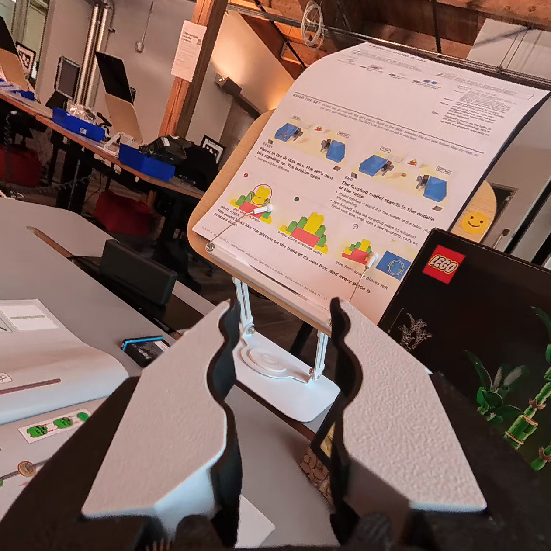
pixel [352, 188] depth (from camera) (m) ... 0.439
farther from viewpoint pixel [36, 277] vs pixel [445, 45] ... pixel [445, 45]
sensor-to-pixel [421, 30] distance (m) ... 4.957
